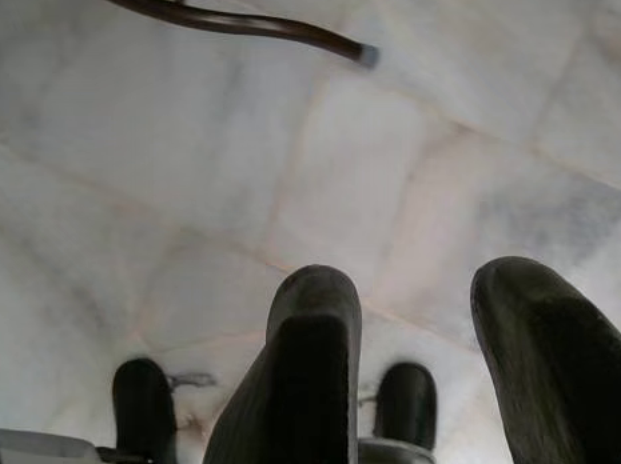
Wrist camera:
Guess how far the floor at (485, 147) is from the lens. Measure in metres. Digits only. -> 0.658
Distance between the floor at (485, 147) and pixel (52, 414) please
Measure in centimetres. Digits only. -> 63.2
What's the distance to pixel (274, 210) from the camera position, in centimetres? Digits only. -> 68.4
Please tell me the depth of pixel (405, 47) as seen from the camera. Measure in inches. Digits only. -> 26.9
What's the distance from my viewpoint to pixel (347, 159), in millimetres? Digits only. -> 679
